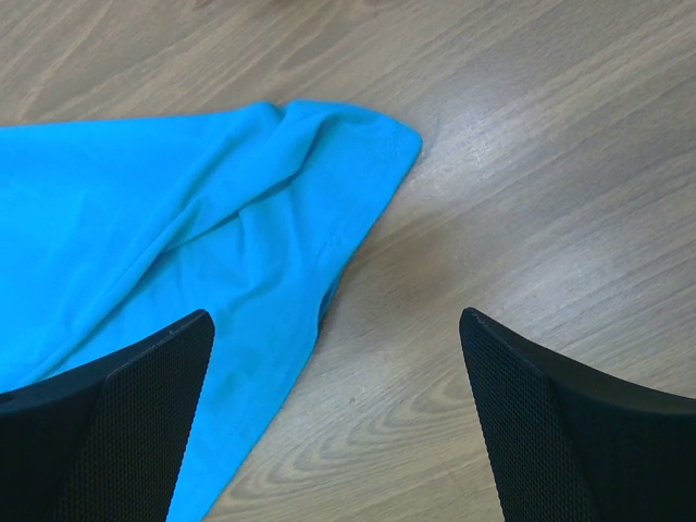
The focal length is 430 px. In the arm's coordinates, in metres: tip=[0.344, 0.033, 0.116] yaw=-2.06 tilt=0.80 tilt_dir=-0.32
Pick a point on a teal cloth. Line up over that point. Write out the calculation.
Teal cloth: pixel (144, 222)
Where the gripper would land: (371, 282)
Error right in the picture ≈ -0.141 m
Error up in the picture ≈ 0.036 m
Picture right, in the arm's axes = (cos(yaw), sin(yaw)) = (cos(-2.06), sin(-2.06)) = (-0.470, -0.883)
Picture up, in the arm's axes = (-sin(yaw), cos(yaw)) = (0.883, -0.470)
Move = error right · picture right + error up · picture up = -0.141 · (-0.470, -0.883) + 0.036 · (0.883, -0.470) = (0.098, 0.108) m
Goal = tip + move = (0.344, 0.033) + (0.098, 0.108) = (0.442, 0.141) m
Length of the move = √(0.098² + 0.108²) = 0.146 m
Lined up already (within 0.02 m)? 0.146 ≥ 0.02, so no
